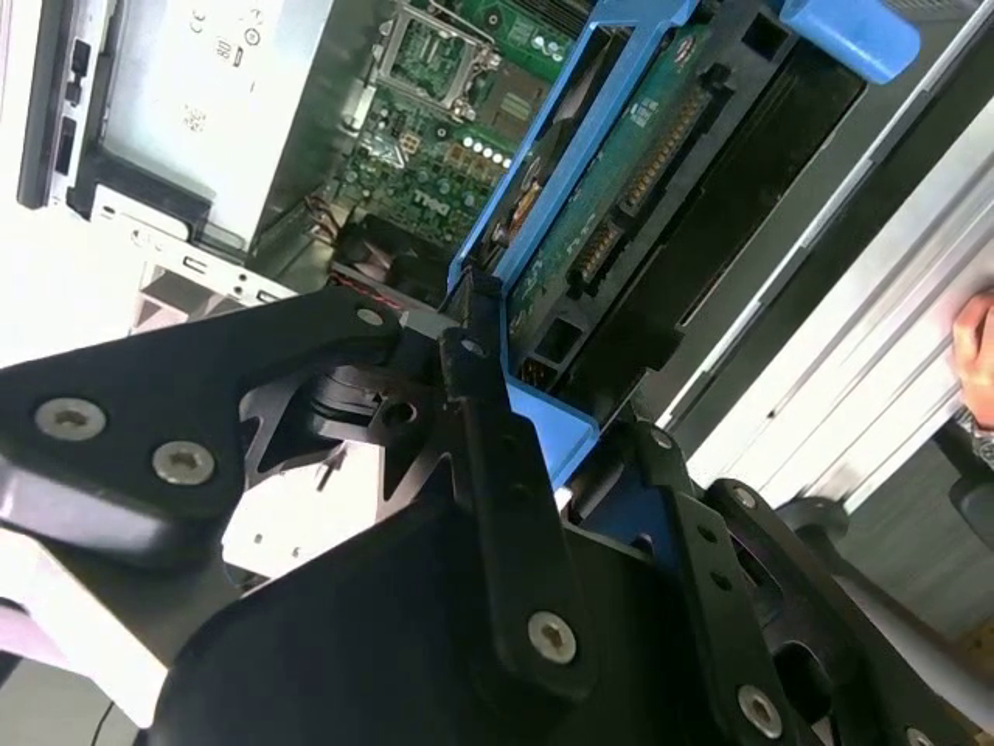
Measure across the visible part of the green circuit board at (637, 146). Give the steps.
Physical size ≈ 7.2 cm
Endpoints: (515, 344), (709, 31)
Size in the image = √((709 - 515)² + (344 - 31)²) = 368 px
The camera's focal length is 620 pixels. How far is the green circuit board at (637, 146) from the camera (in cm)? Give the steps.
Depth = focal length · physical size / size in the image = 620 · 7.2 / 368 = 12.1 cm
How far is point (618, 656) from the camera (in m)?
0.076
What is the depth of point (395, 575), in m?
0.074
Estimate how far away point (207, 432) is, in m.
0.075
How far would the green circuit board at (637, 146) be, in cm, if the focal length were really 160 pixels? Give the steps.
Depth = focal length · physical size / size in the image = 160 · 7.2 / 368 = 3.1 cm
